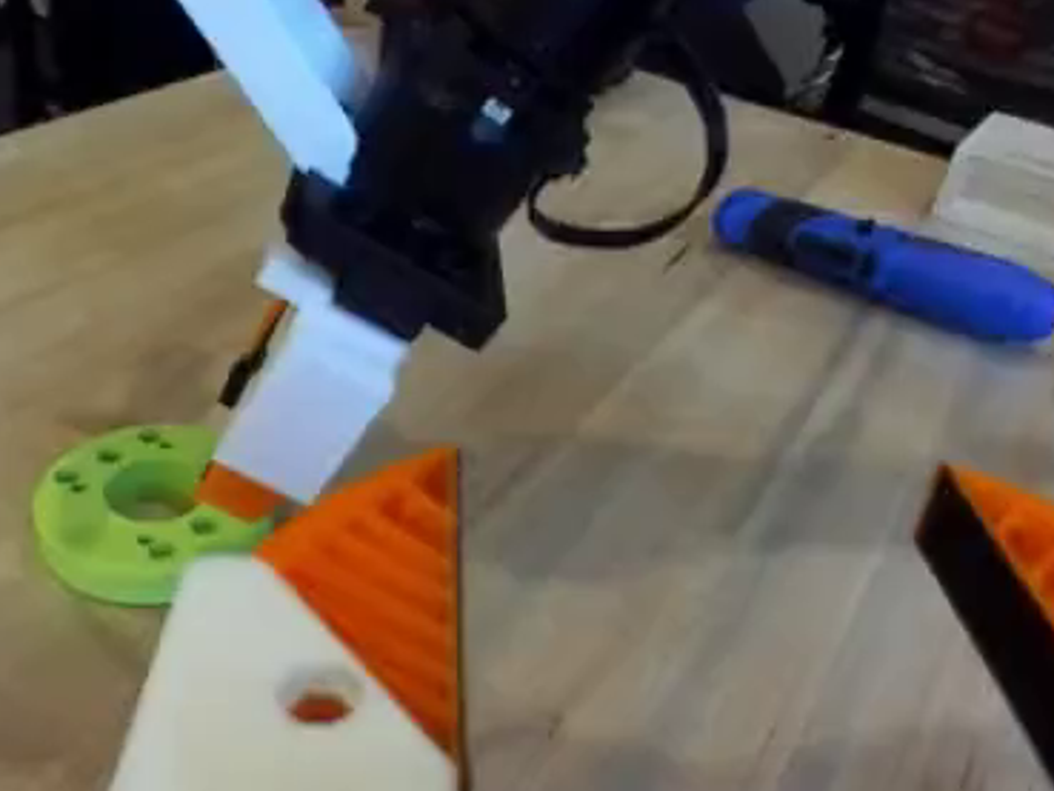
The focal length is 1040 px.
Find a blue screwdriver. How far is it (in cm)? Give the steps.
Pixel: (886, 249)
Edge pixels: (876, 304), (899, 228)
Span in the image = √((899 − 876)² + (304 − 228)²) = 79 px
Actual span ≈ 4.7 cm
Distance from the camera = focal length × actual span / span in the image = 1040 × 4.7 / 79 = 61.9 cm
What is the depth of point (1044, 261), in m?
0.718
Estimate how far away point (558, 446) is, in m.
0.482
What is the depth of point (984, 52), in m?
1.555
